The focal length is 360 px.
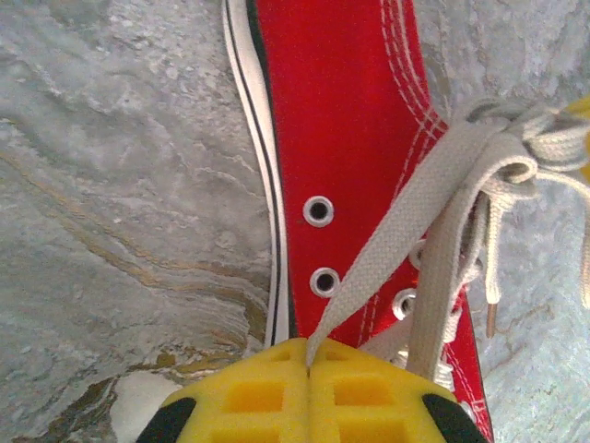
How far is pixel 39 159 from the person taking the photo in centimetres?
9.7

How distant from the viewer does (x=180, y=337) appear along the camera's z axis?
11.2cm

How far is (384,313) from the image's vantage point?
0.118m

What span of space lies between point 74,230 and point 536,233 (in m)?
0.255

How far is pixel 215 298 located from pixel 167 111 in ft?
0.206

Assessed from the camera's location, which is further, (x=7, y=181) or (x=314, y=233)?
(x=314, y=233)

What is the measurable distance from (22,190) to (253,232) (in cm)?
6.7

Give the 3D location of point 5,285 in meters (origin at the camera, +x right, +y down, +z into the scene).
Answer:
(-0.075, 0.016, 0.091)

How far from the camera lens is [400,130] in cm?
12.9

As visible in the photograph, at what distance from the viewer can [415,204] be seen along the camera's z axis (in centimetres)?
7.8

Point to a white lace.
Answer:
(415, 207)

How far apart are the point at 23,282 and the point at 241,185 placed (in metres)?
0.068

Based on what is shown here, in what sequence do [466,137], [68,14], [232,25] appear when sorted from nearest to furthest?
1. [466,137]
2. [68,14]
3. [232,25]

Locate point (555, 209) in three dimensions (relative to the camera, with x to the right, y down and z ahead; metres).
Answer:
(0.179, -0.009, 0.250)

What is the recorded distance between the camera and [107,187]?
10.5 cm

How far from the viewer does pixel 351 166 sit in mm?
128

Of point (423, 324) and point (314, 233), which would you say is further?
point (314, 233)

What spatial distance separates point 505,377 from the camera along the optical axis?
0.199 meters
